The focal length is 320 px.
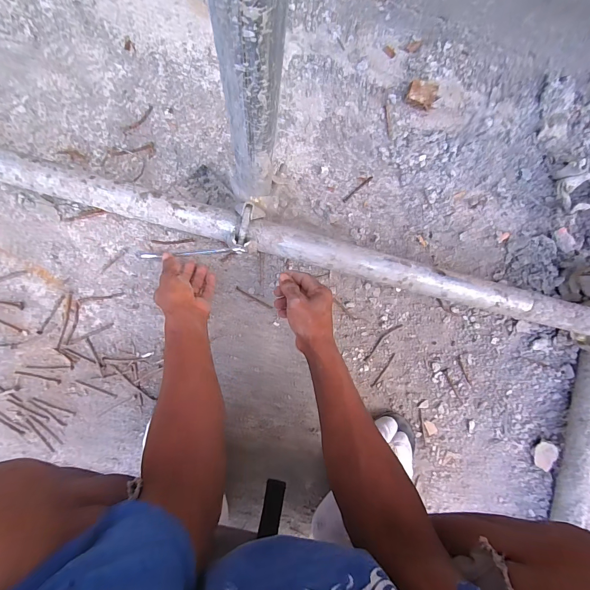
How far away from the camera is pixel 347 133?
60.6 cm

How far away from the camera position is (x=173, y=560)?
0.226 metres

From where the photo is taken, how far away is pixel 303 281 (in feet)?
1.573

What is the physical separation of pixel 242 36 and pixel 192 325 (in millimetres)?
322

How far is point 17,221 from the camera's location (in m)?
0.547

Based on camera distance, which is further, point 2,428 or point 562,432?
point 562,432

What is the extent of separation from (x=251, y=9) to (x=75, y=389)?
611mm

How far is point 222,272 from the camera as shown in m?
0.582

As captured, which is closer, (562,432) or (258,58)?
(258,58)

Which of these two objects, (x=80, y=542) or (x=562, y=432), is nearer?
(x=80, y=542)

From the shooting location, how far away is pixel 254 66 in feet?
0.700

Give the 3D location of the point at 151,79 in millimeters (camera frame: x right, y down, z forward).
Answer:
(-255, -383, 577)

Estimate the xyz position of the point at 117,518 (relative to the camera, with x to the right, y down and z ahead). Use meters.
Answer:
(-0.128, 0.161, 0.234)

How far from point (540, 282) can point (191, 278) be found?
0.643m

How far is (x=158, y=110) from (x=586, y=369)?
0.919 meters

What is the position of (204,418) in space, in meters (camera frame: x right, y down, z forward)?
(-0.097, 0.133, 0.348)

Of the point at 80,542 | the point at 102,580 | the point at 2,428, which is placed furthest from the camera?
the point at 2,428

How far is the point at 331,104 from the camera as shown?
0.601 metres

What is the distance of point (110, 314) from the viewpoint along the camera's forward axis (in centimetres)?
56.4

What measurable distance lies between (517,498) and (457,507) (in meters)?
0.128

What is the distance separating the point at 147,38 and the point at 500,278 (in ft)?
2.587

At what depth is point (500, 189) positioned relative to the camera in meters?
0.631

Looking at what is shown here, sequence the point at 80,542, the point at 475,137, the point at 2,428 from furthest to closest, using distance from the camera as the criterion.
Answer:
the point at 475,137 → the point at 2,428 → the point at 80,542
